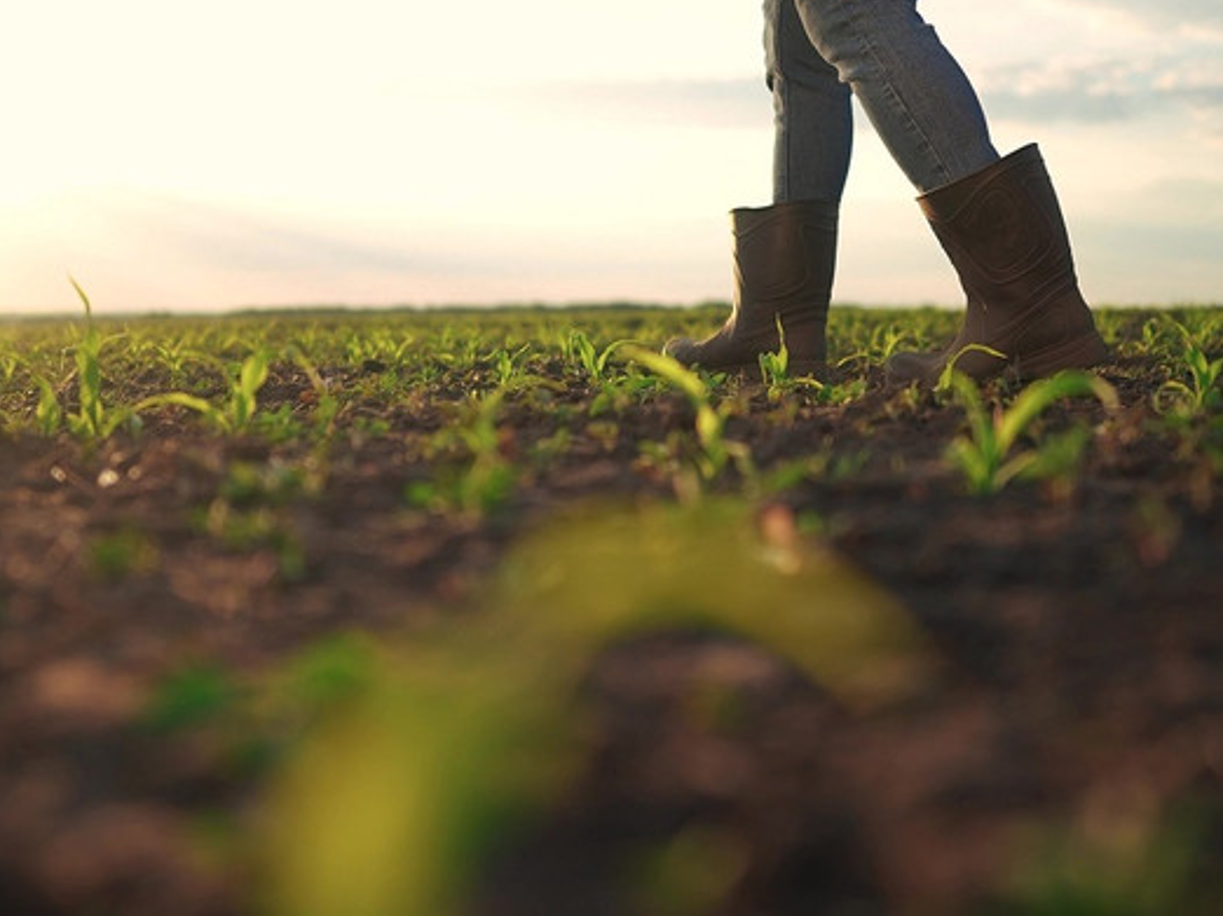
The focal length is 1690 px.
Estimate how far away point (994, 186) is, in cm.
214.9
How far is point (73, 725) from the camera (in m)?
1.082
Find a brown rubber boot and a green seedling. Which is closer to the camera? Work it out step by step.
Brown rubber boot: pixel (1008, 277), depth ≈ 219.7 cm
Green seedling: pixel (1010, 425), depth ≈ 148.0 cm
Depths: 148.0 < 219.7
Answer: green seedling
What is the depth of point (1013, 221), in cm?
216.3
